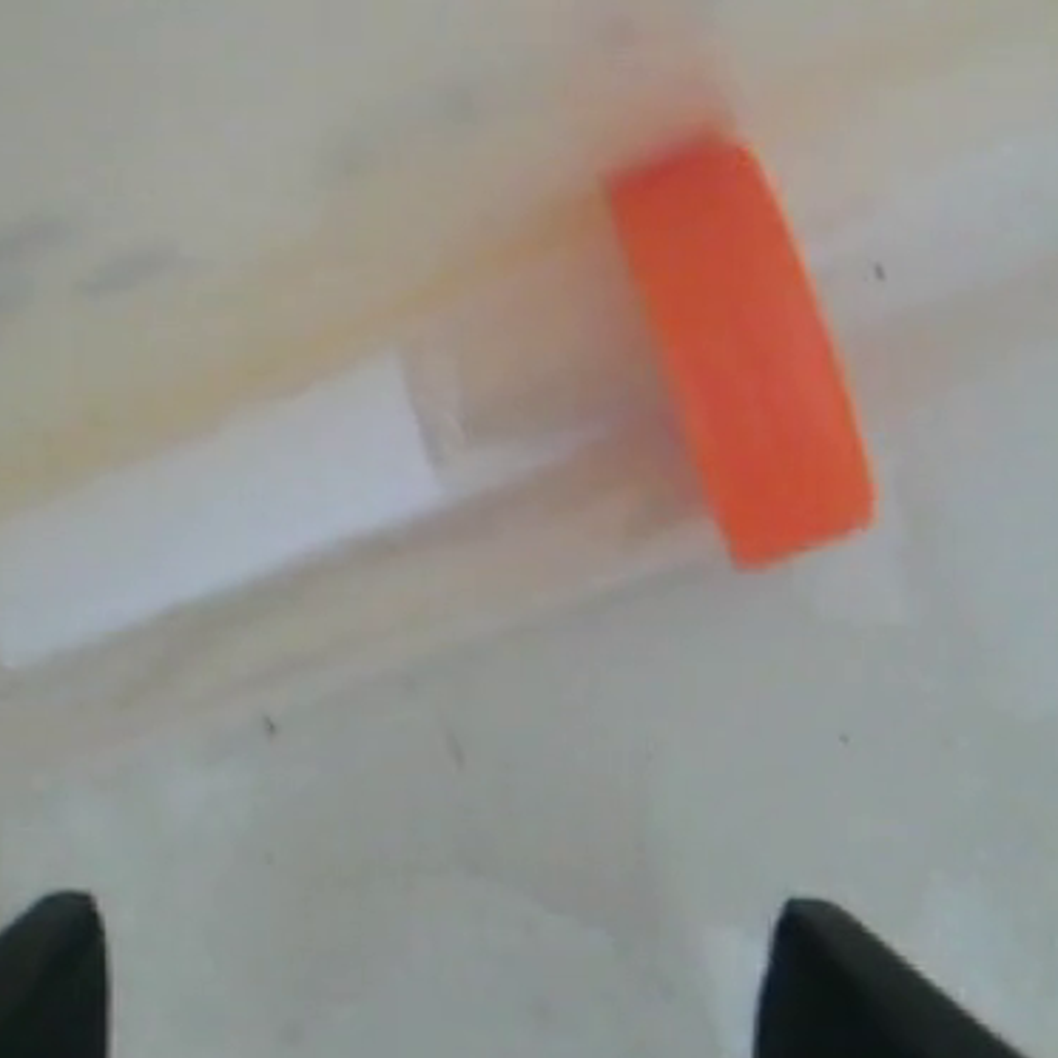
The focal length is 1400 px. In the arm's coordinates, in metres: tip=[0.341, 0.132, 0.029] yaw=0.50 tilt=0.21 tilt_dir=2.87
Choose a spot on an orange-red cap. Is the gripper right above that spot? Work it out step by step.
Orange-red cap: at (709, 243)
Spot straight below the gripper: (476, 874)
Gap right in the image ≈ 0.019 m
Gap up in the image ≈ 0.064 m
Image right, in the arm's axes = (cos(yaw), sin(yaw)) = (cos(0.50), sin(0.50)) = (0.878, 0.479)
Image up, in the arm's axes = (-sin(yaw), cos(yaw)) = (-0.479, 0.878)
Move = gap right · image right + gap up · image up = 0.019 · (0.878, 0.479) + 0.064 · (-0.479, 0.878) = (-0.014, 0.065) m
Target = tip + move = (0.341, 0.132) + (-0.014, 0.065) = (0.327, 0.197) m
Length of the move = √((-0.014)² + 0.065²) = 0.066 m
Lined up (within 0.02 m)? 0.066 ≥ 0.02, so no
